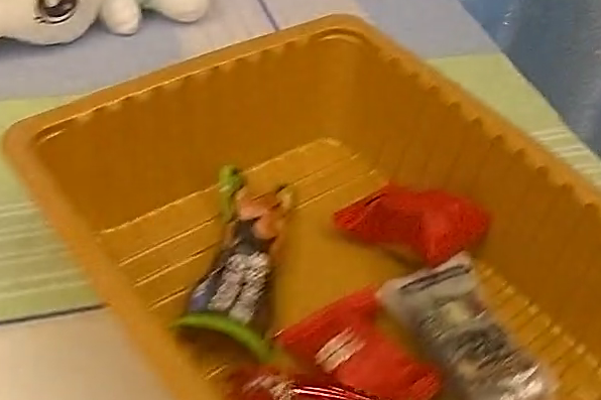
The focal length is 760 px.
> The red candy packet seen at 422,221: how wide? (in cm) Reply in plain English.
The red candy packet seen at 422,221 is roughly 2.9 cm across.
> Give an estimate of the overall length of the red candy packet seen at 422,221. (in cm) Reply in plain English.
Measured end to end, the red candy packet seen at 422,221 is approximately 6.3 cm.
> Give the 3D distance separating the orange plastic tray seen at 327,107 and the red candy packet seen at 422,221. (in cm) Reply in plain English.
The estimated distance from the red candy packet seen at 422,221 to the orange plastic tray seen at 327,107 is 11.3 cm.
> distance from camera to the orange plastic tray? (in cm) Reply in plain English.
The distance between the camera and the orange plastic tray comes out to 42.6 cm.
